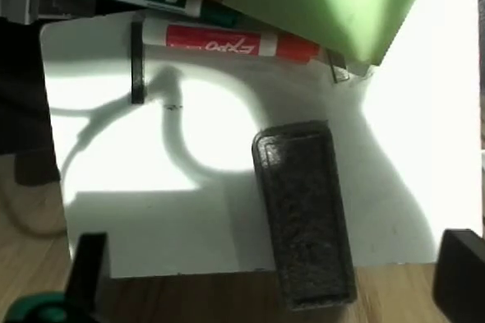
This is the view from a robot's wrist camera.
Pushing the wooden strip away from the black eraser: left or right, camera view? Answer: Left.
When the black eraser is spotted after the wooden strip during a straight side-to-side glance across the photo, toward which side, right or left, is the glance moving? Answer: Right.
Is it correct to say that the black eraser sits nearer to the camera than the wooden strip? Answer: Yes.
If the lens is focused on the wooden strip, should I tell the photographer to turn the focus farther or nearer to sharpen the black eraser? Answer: Nearer.
